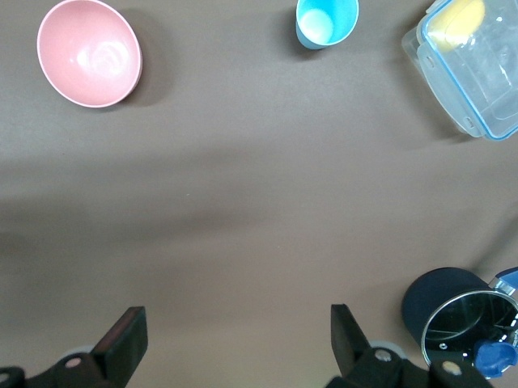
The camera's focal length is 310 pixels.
The straight-line distance between the gripper tips and the blue cup at (326, 22) is 43.6 centimetres.
